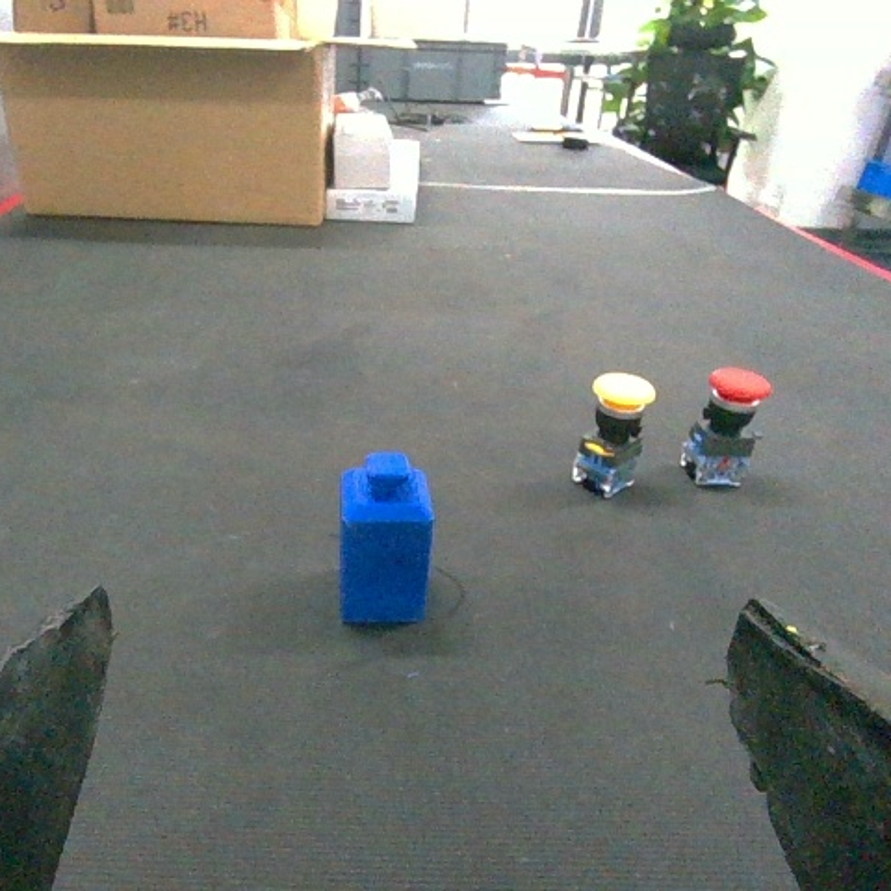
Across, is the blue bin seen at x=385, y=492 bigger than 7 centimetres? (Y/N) N
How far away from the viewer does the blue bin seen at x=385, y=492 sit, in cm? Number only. 37.3
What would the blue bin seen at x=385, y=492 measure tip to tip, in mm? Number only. 92
